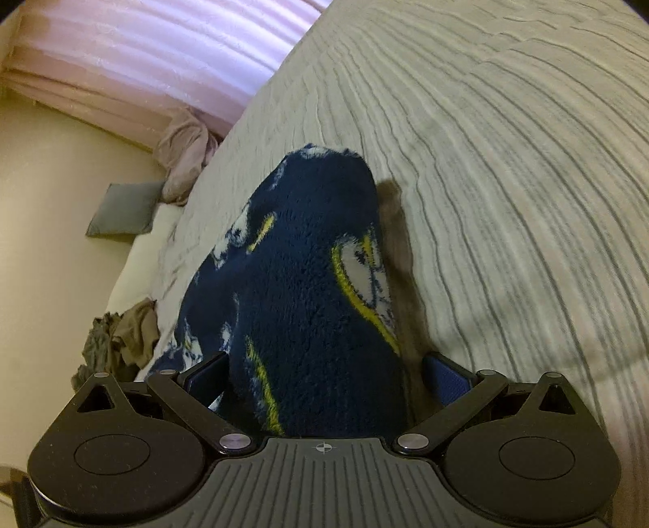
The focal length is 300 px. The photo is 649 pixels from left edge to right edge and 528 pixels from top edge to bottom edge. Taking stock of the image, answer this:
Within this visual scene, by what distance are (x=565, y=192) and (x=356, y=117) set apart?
0.885 feet

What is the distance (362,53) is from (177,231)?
110.4 cm

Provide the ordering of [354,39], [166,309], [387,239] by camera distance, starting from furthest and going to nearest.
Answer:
1. [166,309]
2. [354,39]
3. [387,239]

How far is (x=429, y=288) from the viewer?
155mm

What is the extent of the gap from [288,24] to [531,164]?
1672 mm

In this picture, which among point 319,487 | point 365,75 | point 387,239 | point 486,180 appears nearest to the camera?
point 319,487

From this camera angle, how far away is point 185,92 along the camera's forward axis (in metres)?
1.405

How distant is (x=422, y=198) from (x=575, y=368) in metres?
0.135

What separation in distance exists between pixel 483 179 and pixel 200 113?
74.76 inches

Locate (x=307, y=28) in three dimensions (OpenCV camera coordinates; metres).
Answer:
(-0.108, -1.336, 1.172)

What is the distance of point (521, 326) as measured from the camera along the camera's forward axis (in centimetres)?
10.6

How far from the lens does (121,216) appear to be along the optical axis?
52.05 inches

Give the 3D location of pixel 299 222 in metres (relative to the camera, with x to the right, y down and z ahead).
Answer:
(-0.015, -0.032, 0.157)

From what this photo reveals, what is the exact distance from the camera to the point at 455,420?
66 mm

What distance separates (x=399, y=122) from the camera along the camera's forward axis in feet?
0.774

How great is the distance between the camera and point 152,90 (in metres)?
1.361

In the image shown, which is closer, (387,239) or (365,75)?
(387,239)

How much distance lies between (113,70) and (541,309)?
2.230 m

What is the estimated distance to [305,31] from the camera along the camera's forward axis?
1.185m

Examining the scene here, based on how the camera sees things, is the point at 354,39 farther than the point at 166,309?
No

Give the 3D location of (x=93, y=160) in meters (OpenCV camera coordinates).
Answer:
(-1.499, -0.788, 1.396)

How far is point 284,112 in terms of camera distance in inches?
22.86

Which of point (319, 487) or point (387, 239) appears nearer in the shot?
point (319, 487)
